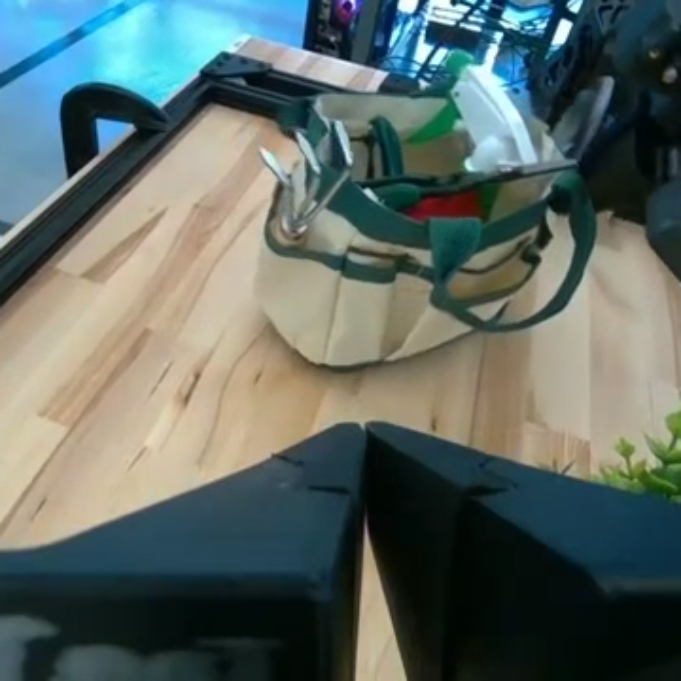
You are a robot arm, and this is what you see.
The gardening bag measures 0.185 m across.
